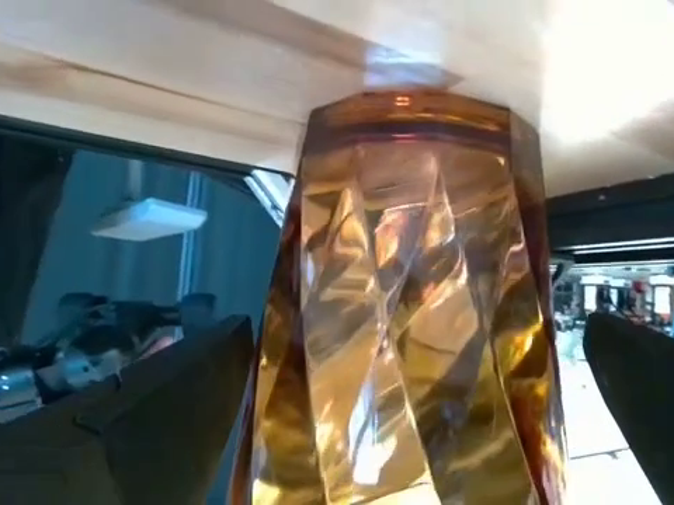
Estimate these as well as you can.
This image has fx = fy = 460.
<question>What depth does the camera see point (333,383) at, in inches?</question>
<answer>3.3</answer>
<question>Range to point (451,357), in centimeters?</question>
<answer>8.1</answer>
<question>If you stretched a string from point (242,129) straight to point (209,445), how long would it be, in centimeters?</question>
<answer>7.4</answer>
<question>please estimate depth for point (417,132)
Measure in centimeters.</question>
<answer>8.6</answer>
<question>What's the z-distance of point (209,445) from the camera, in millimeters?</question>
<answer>88</answer>
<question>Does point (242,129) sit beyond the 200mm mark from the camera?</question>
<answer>no</answer>
